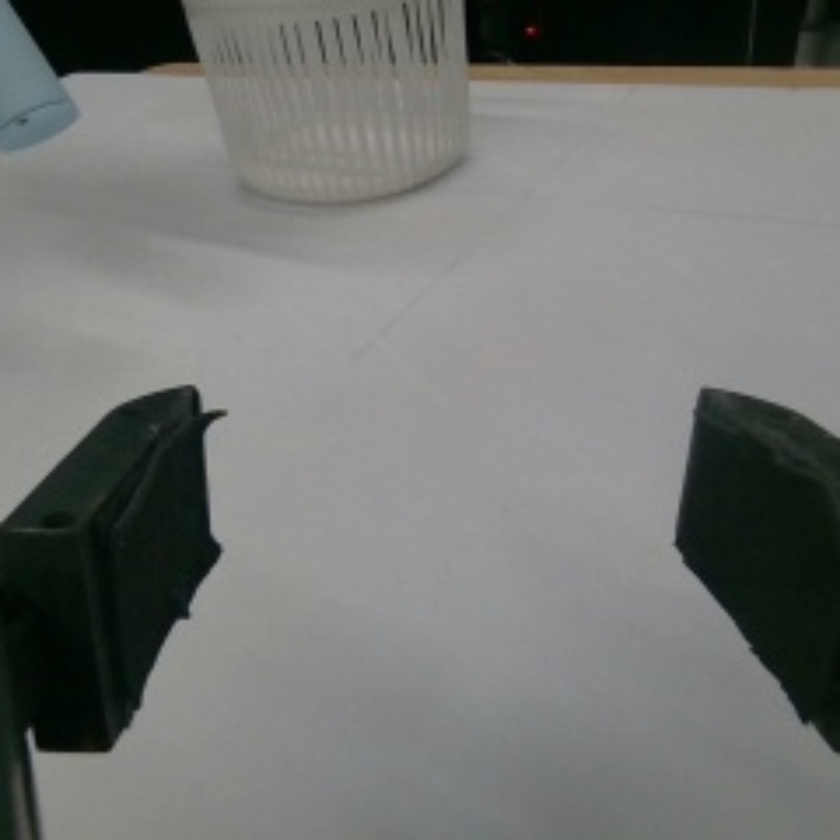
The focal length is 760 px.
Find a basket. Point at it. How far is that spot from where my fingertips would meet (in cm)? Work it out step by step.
Where the fingertips would meet: pixel (443, 464), depth: about 11.2 cm
Basket: pixel (337, 75), depth: about 31.3 cm
Ahead = object depth - fingertip depth = 31.3 - 11.2 = 20.1 cm
Right of the fingertips: about -2.8 cm
Down from the fingertips: about -14.8 cm
Distance = sqrt(ahead^2 + right^2 + down^2) = sqrt(20.1^2 + (-2.8)^2 + (-14.8)^2) = 25.1 cm
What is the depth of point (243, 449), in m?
0.227
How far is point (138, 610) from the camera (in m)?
0.077
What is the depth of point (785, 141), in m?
0.333
